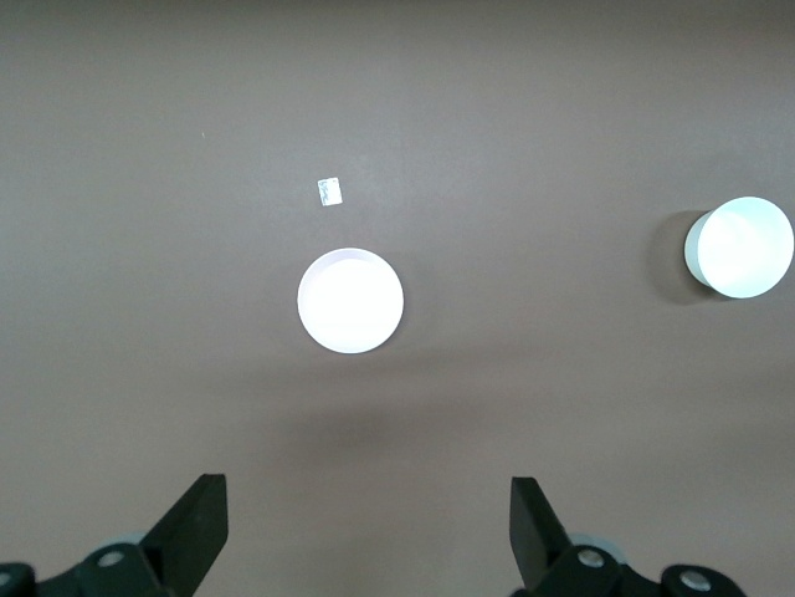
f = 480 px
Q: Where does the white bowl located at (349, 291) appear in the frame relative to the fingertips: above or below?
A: Above.
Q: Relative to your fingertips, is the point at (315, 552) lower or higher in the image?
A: Lower.
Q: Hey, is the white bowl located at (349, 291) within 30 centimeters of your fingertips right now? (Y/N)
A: N.
